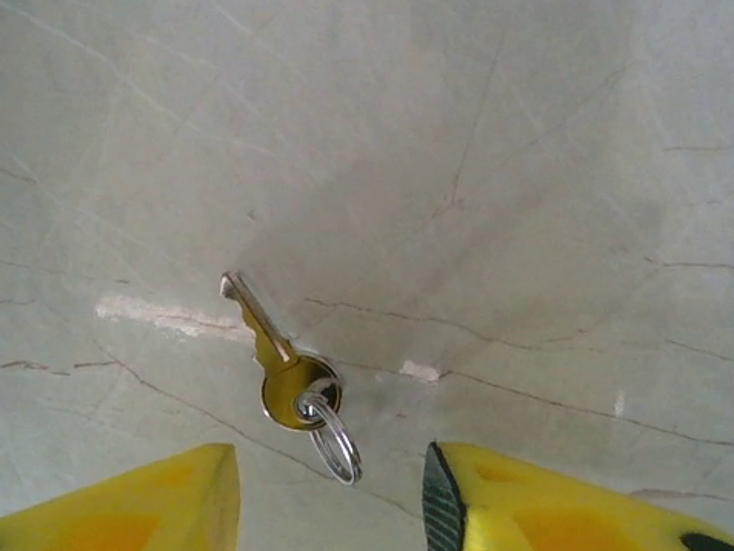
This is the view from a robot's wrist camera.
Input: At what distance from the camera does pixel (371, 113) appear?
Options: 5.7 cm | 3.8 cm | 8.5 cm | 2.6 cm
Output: 8.5 cm
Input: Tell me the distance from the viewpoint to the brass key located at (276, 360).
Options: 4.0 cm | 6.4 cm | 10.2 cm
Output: 10.2 cm
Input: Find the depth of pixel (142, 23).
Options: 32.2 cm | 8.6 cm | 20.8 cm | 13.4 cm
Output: 8.6 cm
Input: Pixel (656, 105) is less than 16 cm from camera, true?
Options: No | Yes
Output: Yes
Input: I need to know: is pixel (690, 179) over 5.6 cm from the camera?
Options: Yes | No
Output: Yes
